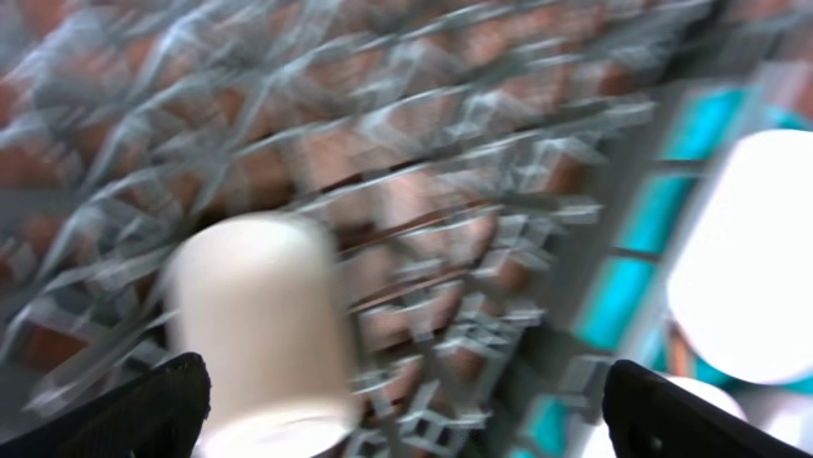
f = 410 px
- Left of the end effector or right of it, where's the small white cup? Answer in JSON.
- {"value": "left"}
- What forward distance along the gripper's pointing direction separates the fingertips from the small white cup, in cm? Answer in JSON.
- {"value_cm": 4.5}
